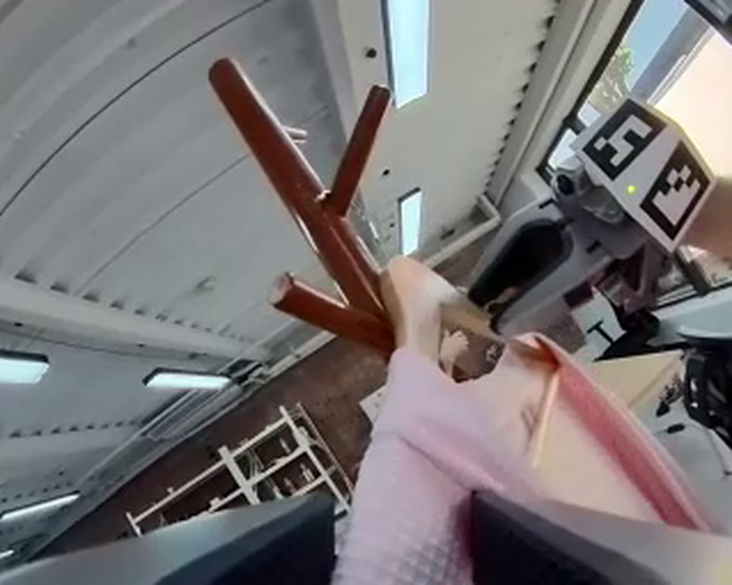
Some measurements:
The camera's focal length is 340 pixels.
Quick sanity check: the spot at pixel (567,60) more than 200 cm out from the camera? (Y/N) Y
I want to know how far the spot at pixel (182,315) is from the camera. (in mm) About 2842 mm
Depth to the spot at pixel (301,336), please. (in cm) About 439.8 cm
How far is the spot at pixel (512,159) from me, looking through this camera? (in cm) About 371.4 cm
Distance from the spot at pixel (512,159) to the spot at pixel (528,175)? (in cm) About 38.3 cm
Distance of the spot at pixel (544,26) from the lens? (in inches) About 85.5 in
